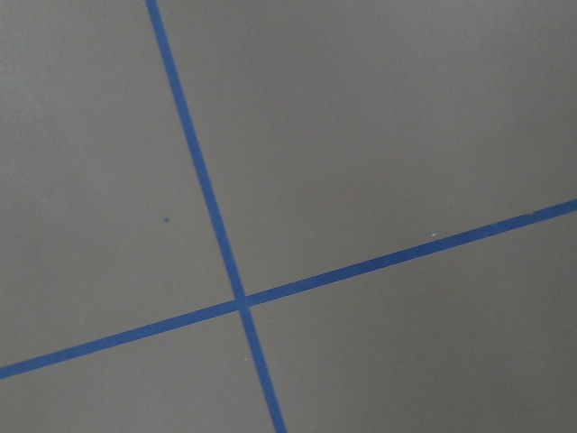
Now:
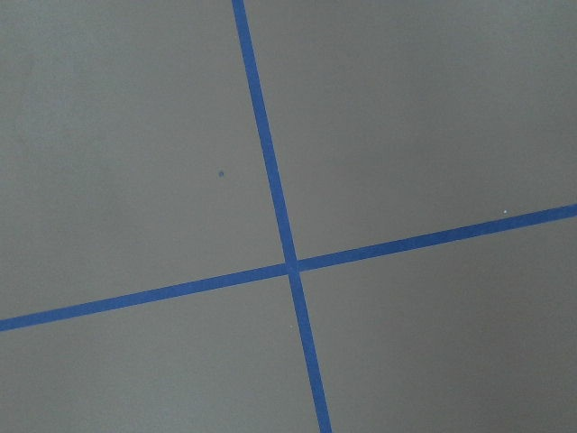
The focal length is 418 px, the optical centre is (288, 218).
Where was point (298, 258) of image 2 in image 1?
[247, 294]
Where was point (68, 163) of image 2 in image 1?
[21, 222]
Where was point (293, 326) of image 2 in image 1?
[247, 358]
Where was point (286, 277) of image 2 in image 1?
[237, 313]
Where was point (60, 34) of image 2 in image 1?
[4, 100]
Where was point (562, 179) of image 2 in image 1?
[482, 199]
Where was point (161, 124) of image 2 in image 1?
[107, 177]
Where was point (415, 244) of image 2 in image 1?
[354, 271]
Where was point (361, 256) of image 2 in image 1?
[305, 287]
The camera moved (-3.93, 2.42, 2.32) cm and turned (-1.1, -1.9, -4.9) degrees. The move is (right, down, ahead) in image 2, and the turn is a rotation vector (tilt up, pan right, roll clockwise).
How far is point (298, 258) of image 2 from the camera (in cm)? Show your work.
Same point in image 1: (247, 294)
Lens distortion: small
Corrected for the turn = (247, 294) rotated by (1.1, 1.9, 4.9) degrees = (255, 282)
Shift in x = 255 - 298 = -43 px
Pixels from centre = 255 - 288 = -33 px
Depth = (focal length * move right - pixels from centre * move ahead) / shift = (418 * (-3.93) - (-33) * 2.32) / (-43) = (-1642.74 - (-76.56)) / (-43) = -1566.18 / (-43) = 36.4 cm
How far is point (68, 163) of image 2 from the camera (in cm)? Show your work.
Same point in image 1: (21, 222)
Lens distortion: small
Corrected for the turn = (21, 222) rotated by (1.1, 1.9, 4.9) degrees = (41, 192)
Shift in y = 192 - 163 = 29 px
Pixels from centre = 192 - 218 = -26 px
Depth = (focal length * move down - pixels from centre * move ahead) / shift = (418 * 2.42 - (-26) * 2.32) / 29 = (1011.56 - (-60.32)) / 29 = 1071.88 / 29 = 37.0 cm
